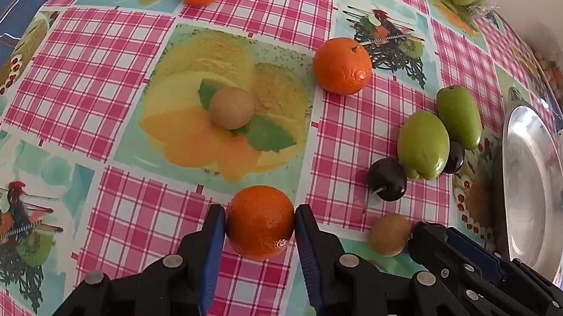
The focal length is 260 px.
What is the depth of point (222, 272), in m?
0.13
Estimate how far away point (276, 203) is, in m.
0.12
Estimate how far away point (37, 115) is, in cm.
14.4
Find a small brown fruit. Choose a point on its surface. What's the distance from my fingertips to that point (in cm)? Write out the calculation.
Where the fingertips would meet: pixel (256, 213), depth ≈ 13.1 cm
Small brown fruit: pixel (231, 107), depth ≈ 14.5 cm
Ahead = object depth - fingertip depth = 14.5 - 13.1 = 1.4 cm
Right of the fingertips ≈ -1.4 cm
Down from the fingertips ≈ -5.6 cm
Straight-line distance = √(ahead² + right² + down²) = √(1.4² + (-1.4)² + (-5.6)²) = 5.9 cm
